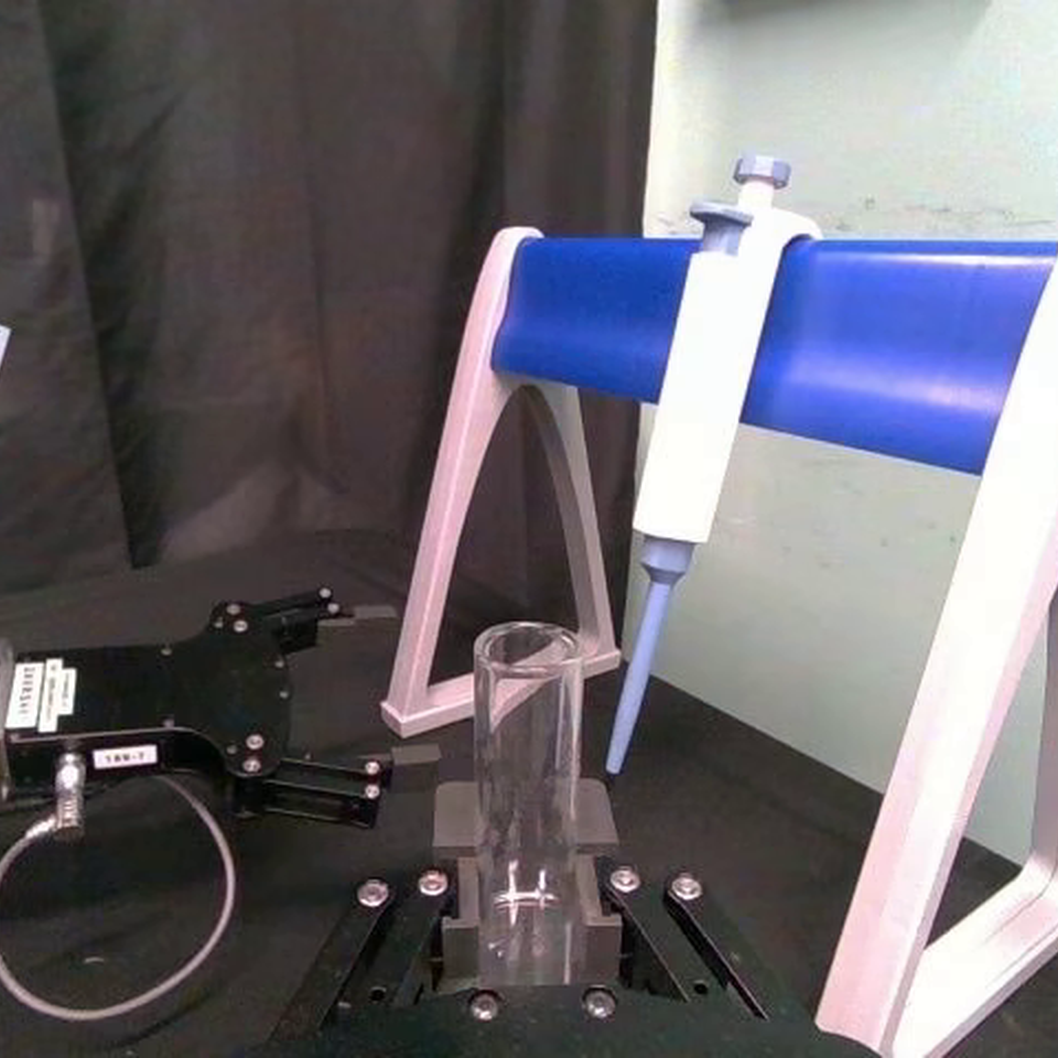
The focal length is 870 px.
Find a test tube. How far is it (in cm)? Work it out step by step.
Location: (512, 926)
Opposite edges: (480, 804), (574, 803)
Size in pixels = sqrt((574 - 480)^2 + (804 - 803)^2) = 94 px
Real size ≈ 1.5 cm
Depth = focal length * real size / size in pixels = 870 * 1.5 / 94 = 13.9 cm
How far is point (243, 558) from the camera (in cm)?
75.9
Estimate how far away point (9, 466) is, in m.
0.66
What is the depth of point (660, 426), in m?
0.32
